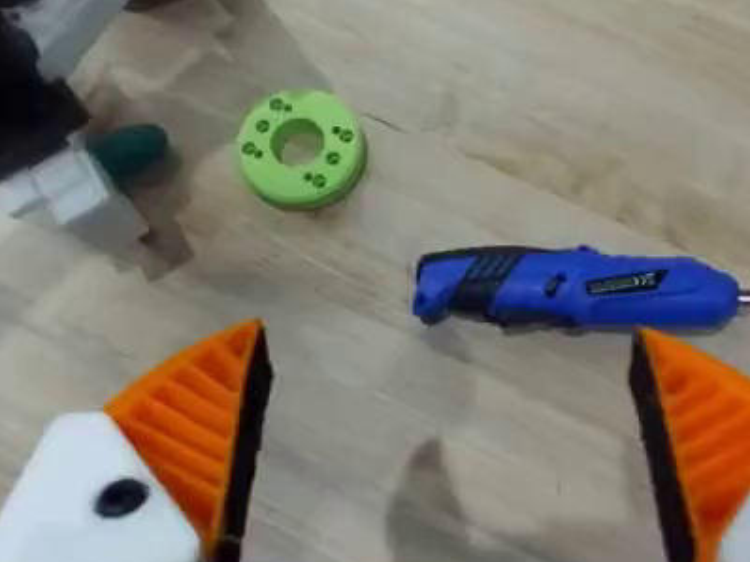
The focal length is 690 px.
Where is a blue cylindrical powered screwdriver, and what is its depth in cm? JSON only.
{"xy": [507, 285], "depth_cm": 43.1}
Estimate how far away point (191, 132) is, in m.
0.511
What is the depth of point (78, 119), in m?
0.371
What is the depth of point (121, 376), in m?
0.466
